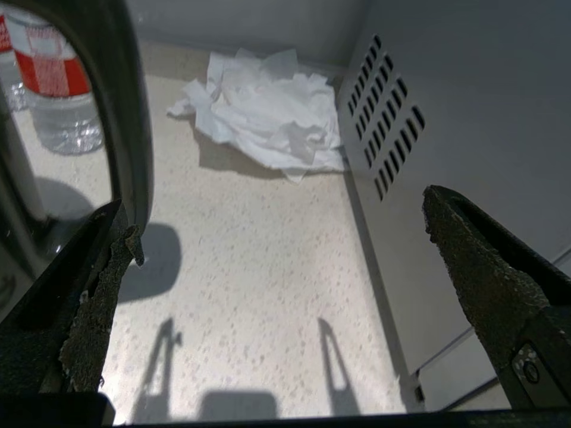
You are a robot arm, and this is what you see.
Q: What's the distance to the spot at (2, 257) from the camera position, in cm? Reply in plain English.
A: The range from the camera to the spot at (2, 257) is 15.2cm.
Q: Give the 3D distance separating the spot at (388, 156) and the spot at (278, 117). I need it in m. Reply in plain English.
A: Going straight from the spot at (388, 156) to the spot at (278, 117) covers 0.150m.
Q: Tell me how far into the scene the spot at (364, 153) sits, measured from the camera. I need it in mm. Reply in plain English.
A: The depth of the spot at (364, 153) is 354mm.
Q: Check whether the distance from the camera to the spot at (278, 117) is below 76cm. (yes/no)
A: Yes.
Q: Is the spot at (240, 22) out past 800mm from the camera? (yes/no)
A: No.
